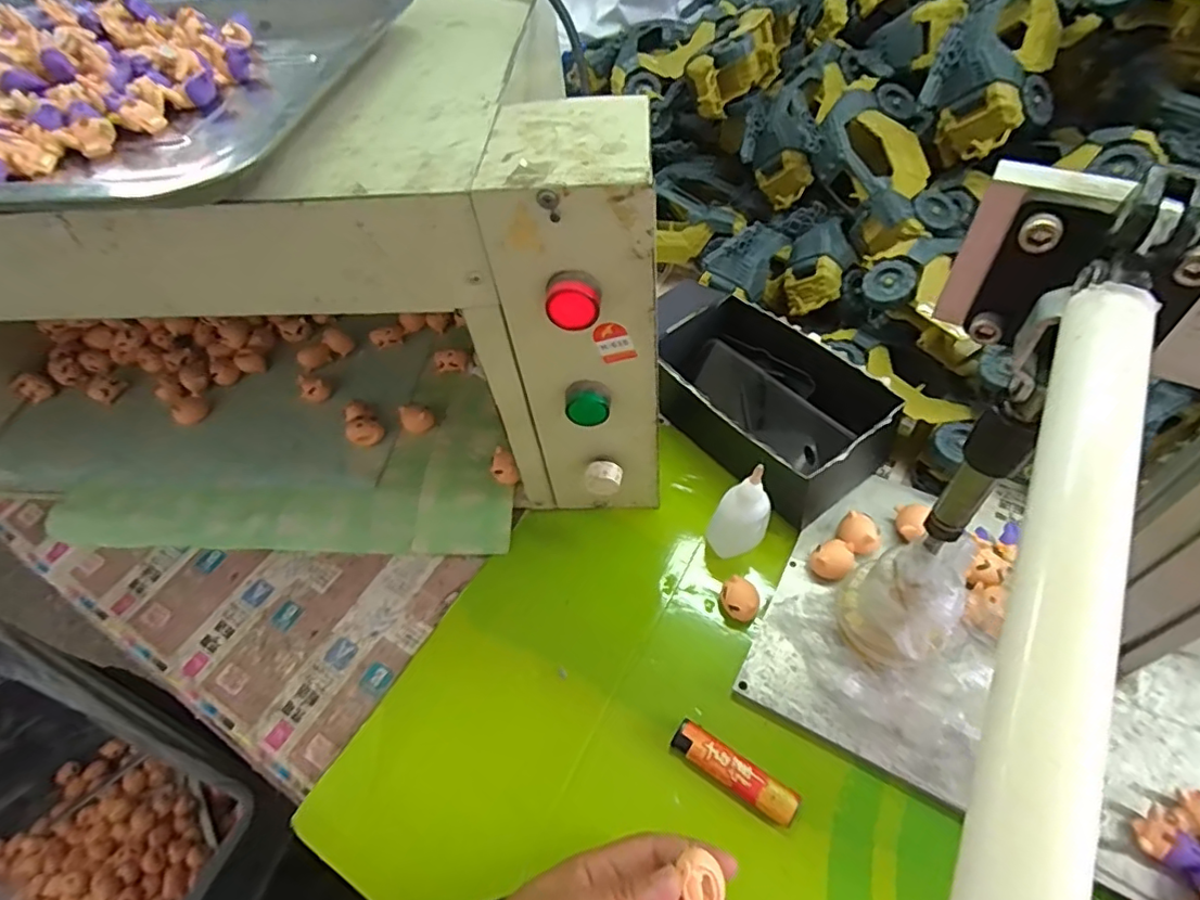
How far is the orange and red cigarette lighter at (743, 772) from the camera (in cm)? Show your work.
Endpoints: (675, 731), (795, 816)
Real size ≈ 9.1 cm
Apparent size = √((795 - 675)² + (816 - 731)²) = 147 px
Focal length ≈ 610 px
Depth = focal length · real size / apparent size = 610 · 9.1 / 147 = 37.8 cm
